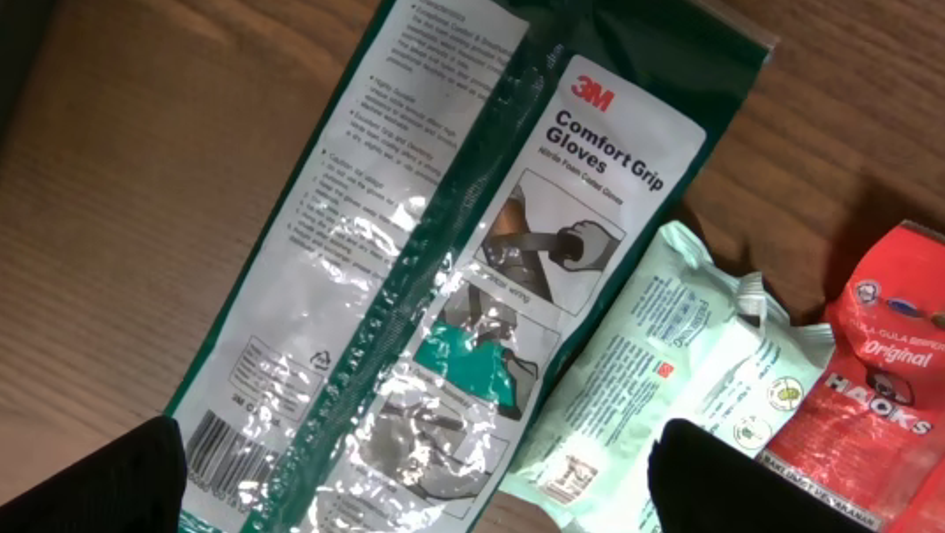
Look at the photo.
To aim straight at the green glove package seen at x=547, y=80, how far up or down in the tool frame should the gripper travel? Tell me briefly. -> Looks like 3.5cm up.
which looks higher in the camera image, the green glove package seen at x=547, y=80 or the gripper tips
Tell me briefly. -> The green glove package seen at x=547, y=80 is higher in the camera image.
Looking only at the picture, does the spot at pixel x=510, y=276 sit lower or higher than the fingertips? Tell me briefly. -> The spot at pixel x=510, y=276 is higher in the picture.
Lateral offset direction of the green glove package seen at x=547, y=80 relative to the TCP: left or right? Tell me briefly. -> I'd say right.
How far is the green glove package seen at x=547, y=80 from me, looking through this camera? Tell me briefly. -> It's 21.1cm away.
